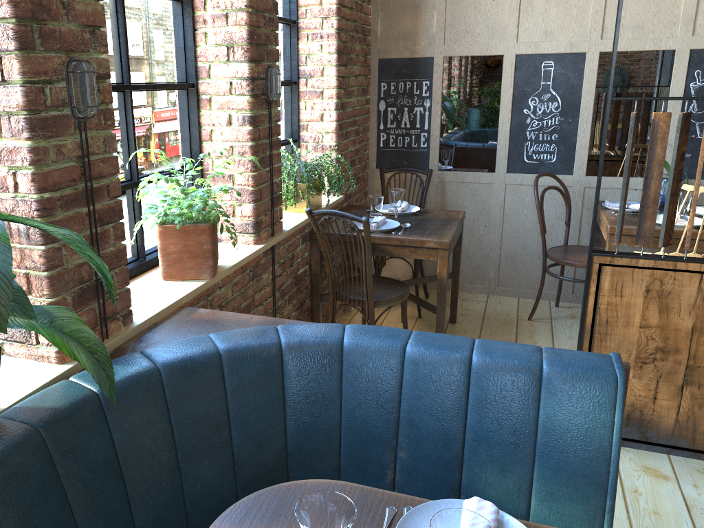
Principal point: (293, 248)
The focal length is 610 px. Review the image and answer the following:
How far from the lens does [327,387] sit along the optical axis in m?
1.66

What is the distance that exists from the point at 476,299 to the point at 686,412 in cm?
189

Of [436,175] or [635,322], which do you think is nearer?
[635,322]

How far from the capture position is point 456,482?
61.8 inches

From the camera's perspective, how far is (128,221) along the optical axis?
2.24 m

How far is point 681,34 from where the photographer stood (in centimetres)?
356

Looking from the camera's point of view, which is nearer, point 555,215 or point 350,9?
point 350,9

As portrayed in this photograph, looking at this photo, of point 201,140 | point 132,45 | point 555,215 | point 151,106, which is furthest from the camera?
point 555,215

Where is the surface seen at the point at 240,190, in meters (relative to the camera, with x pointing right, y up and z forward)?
(-0.23, 0.25, 2.59)

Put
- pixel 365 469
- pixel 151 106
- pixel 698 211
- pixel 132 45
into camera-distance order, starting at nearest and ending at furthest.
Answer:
pixel 365 469 → pixel 132 45 → pixel 151 106 → pixel 698 211

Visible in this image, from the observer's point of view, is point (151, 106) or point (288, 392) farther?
point (151, 106)

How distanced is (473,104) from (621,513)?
2.70 meters

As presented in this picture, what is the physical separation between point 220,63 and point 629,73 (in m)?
2.67

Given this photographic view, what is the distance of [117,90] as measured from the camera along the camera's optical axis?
2062mm

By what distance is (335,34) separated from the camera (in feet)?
11.4

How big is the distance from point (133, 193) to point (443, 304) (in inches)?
66.9

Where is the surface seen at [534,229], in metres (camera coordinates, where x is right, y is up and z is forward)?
(1.64, 0.13, 4.13)

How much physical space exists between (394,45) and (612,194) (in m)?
1.74

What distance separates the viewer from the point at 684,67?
11.8 feet

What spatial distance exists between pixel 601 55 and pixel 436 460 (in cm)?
316

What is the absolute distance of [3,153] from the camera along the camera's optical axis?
4.68 ft

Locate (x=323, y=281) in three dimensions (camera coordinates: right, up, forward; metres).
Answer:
(0.17, -0.20, 3.59)

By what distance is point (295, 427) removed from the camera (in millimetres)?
1658
